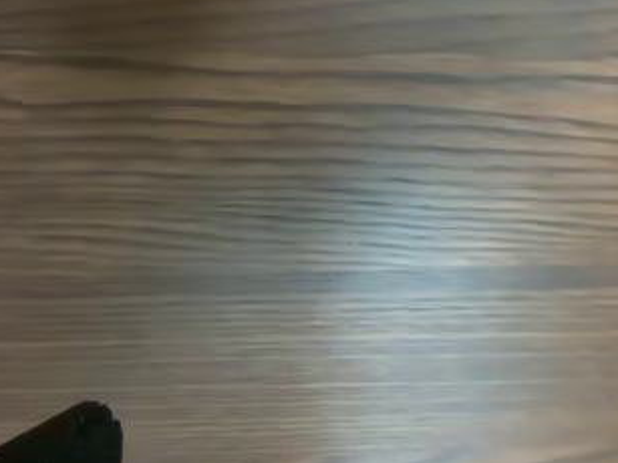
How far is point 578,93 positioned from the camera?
0.598ft

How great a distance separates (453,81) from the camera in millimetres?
183

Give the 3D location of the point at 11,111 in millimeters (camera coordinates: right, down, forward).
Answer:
(-82, -34, 195)

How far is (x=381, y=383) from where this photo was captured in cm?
24.4

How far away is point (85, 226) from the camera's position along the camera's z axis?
0.700 feet

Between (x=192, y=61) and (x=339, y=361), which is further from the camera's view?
(x=339, y=361)

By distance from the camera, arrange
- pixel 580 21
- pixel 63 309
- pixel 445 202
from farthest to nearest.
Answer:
pixel 63 309
pixel 445 202
pixel 580 21

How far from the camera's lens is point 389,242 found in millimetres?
212

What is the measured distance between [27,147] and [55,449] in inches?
5.32

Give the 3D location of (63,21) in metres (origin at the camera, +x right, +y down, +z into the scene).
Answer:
(-0.063, -0.055, 0.181)

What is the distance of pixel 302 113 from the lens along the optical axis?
0.625 feet

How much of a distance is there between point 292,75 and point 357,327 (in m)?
0.092

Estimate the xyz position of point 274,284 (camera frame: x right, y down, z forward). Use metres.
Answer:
(-0.010, 0.018, 0.222)

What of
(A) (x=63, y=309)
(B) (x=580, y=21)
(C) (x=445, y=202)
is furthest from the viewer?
(A) (x=63, y=309)

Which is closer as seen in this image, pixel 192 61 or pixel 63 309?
pixel 192 61

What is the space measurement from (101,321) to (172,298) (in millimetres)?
26

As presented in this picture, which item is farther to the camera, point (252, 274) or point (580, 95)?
point (252, 274)

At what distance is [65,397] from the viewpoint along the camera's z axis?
252mm

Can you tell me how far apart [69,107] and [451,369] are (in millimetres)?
154

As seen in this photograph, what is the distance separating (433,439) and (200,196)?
0.136 m

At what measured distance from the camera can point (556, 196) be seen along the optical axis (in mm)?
200

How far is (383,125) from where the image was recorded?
191 millimetres

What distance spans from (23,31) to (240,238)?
82mm
